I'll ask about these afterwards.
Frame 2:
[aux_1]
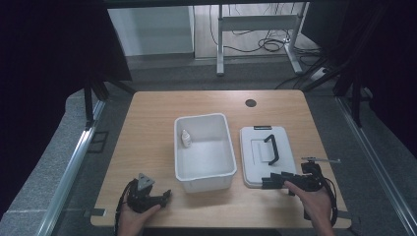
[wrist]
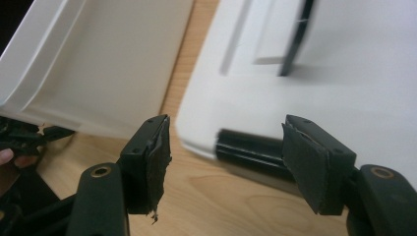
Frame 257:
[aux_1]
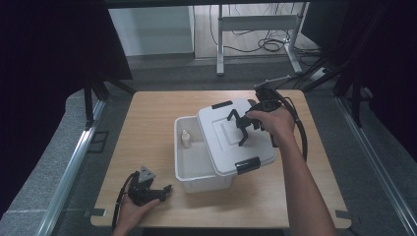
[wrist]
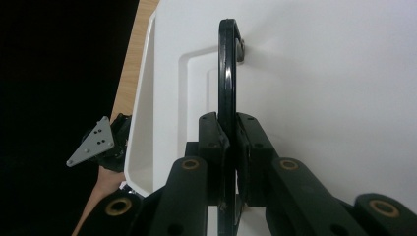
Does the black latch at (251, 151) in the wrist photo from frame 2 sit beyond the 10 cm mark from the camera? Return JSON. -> {"answer": true}
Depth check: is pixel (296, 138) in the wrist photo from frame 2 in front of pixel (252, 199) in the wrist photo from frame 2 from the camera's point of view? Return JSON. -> {"answer": true}
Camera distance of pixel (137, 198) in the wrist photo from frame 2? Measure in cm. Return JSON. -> {"answer_cm": 7.1}
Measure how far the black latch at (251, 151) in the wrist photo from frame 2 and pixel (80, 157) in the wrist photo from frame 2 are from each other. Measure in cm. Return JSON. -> {"answer_cm": 29.0}
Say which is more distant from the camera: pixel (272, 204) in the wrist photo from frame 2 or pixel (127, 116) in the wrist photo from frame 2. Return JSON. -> {"answer": "pixel (127, 116) in the wrist photo from frame 2"}
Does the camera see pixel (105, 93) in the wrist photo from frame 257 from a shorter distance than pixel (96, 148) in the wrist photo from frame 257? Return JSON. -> {"answer": false}
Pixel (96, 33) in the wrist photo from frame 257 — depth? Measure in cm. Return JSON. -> {"answer_cm": 103.3}
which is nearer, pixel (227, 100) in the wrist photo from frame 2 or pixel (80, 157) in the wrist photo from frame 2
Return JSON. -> {"answer": "pixel (227, 100) in the wrist photo from frame 2"}
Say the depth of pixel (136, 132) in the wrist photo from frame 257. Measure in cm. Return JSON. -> {"answer_cm": 29.4}
